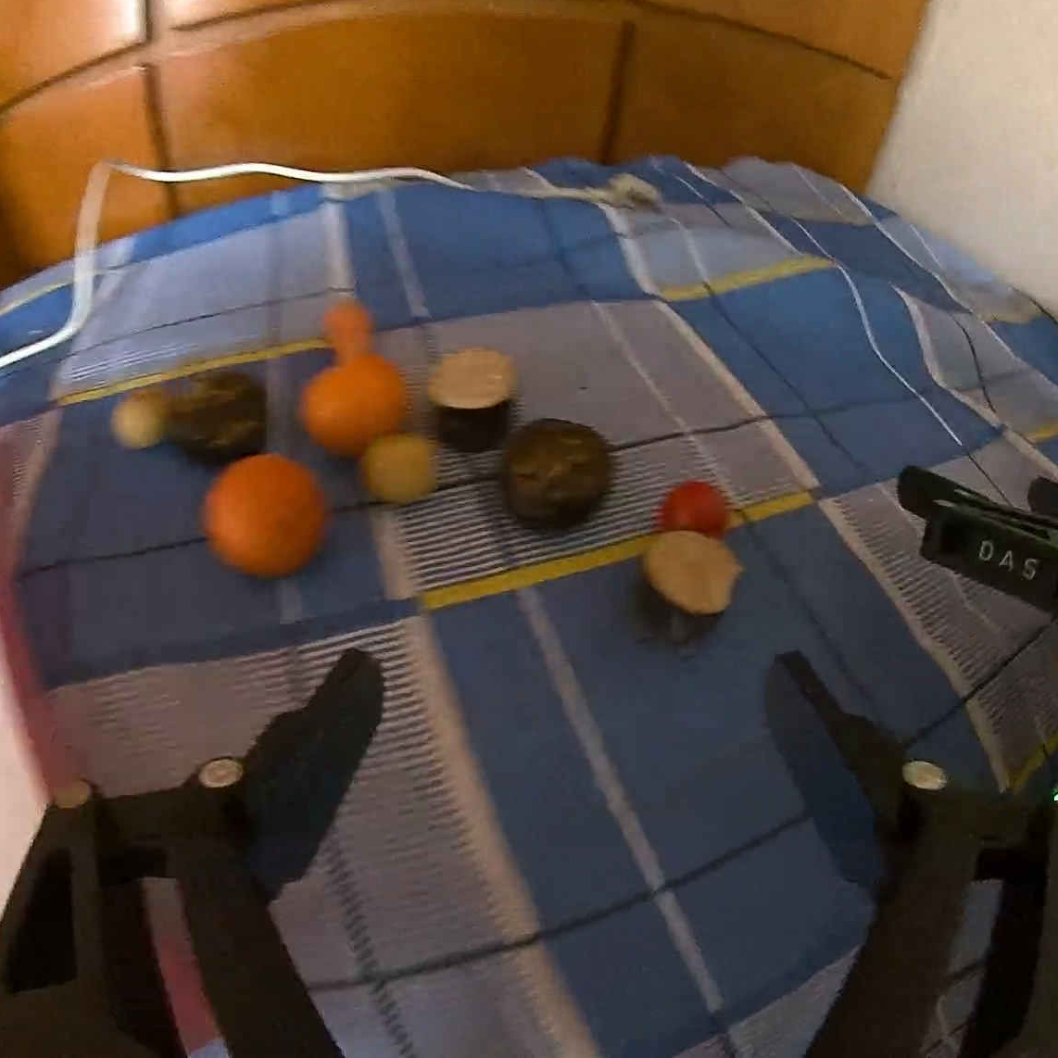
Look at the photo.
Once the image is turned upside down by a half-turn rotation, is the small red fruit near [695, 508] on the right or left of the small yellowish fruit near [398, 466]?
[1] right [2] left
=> [2] left
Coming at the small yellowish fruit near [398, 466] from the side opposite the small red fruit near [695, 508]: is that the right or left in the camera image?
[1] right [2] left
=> [2] left
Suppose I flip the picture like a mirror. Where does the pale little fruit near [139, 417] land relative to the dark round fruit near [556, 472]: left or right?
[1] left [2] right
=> [2] right
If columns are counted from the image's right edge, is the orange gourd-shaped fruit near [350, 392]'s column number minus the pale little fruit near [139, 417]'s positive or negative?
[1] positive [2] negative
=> [2] negative
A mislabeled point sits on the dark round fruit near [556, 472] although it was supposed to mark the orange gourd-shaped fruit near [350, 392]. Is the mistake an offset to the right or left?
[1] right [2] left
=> [1] right
